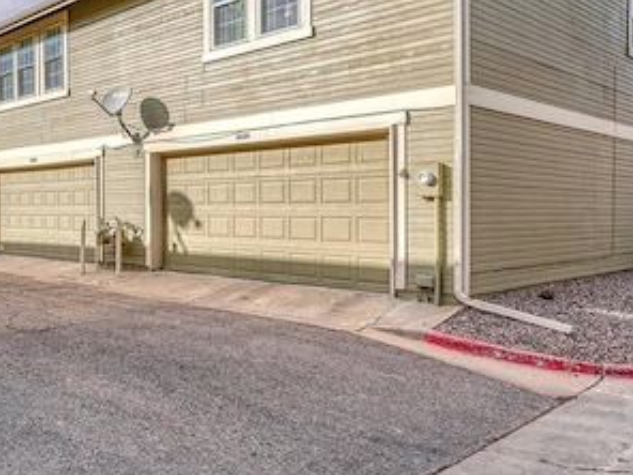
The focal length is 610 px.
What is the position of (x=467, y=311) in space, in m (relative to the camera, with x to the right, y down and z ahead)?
(1.69, 0.85, 7.82)

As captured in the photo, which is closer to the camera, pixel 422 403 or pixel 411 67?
pixel 422 403

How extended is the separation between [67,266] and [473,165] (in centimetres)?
788

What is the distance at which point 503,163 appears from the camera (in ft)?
28.7

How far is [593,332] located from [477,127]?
2686 mm

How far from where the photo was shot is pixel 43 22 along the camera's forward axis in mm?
12375

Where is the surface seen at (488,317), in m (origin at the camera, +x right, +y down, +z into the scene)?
(1.89, 0.90, 7.67)

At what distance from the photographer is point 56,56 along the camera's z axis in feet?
40.5

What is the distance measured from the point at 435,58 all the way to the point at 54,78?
8.45 m

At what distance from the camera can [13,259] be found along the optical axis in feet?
42.8

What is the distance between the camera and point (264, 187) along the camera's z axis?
953 centimetres

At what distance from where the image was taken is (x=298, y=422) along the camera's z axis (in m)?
4.21

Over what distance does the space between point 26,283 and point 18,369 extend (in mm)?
5691

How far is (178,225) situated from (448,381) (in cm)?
631

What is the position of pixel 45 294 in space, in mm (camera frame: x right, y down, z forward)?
(-4087, 869, 8746)

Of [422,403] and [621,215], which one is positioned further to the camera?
[621,215]

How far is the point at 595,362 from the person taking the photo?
6329 mm

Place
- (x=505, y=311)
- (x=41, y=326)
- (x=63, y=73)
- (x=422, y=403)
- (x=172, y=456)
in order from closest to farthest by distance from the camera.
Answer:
(x=172, y=456) → (x=422, y=403) → (x=41, y=326) → (x=505, y=311) → (x=63, y=73)

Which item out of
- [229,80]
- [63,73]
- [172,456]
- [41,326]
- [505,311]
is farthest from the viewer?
[63,73]

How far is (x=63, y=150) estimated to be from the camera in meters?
12.0

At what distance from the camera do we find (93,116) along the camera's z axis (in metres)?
11.5

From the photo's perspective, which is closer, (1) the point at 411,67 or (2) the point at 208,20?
(1) the point at 411,67

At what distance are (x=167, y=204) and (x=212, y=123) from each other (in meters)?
1.85
